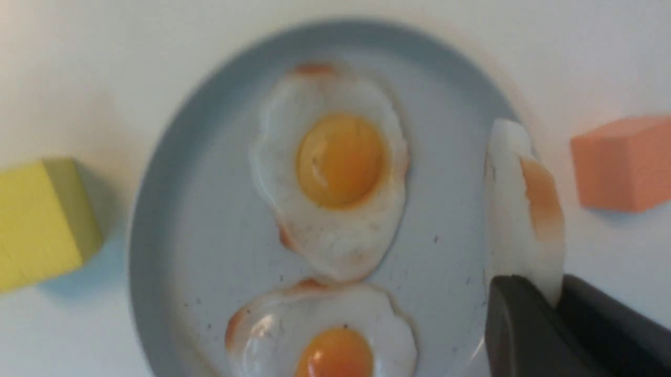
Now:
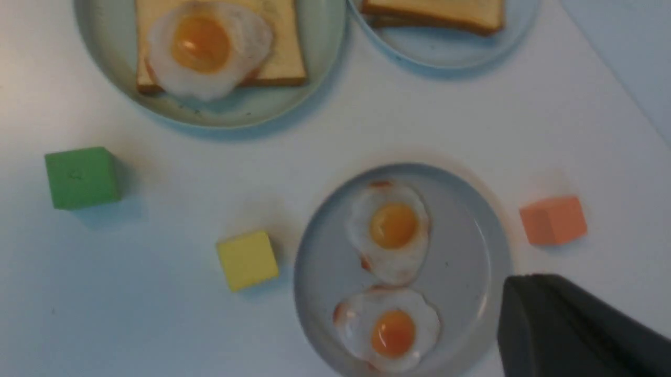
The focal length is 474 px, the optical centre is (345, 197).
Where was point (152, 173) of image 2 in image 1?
out of view
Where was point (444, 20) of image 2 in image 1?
out of view
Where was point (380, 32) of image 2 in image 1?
out of view
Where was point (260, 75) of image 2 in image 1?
out of view
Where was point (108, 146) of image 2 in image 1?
out of view
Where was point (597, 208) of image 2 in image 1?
out of view
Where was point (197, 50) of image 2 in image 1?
out of view
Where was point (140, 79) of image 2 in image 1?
out of view
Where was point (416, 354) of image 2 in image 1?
out of view
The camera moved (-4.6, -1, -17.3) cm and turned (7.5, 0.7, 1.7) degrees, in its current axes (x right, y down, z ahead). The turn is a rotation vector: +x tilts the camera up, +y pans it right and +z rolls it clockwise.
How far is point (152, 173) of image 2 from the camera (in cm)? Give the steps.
In image 1: out of view, so can't triangulate
Depth ~ 33.6 cm
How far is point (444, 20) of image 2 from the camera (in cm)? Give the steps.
In image 1: out of view, so can't triangulate
Depth ~ 37.2 cm
